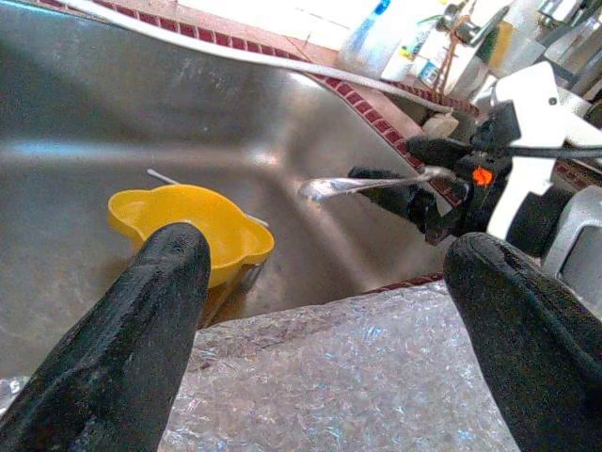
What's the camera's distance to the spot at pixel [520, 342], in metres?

0.073 m

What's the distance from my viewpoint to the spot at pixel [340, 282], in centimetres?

42.9 cm

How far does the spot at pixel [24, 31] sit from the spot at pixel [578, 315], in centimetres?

38.7 cm

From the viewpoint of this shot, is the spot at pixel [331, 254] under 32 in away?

Yep

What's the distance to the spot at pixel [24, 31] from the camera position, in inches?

11.5 in

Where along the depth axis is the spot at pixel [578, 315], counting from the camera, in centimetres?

6.5 cm

